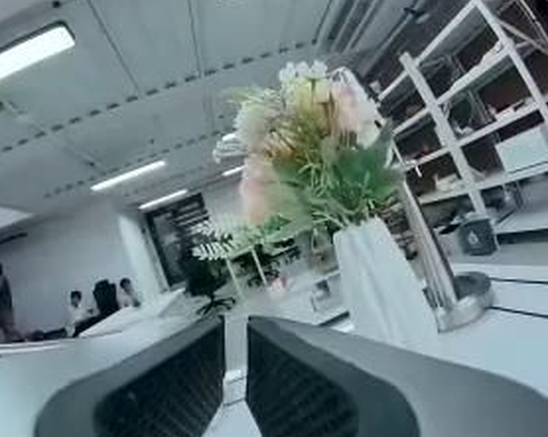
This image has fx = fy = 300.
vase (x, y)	<385, 278>
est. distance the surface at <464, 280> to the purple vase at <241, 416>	no purple vase in view
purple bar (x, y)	purple bar not visible
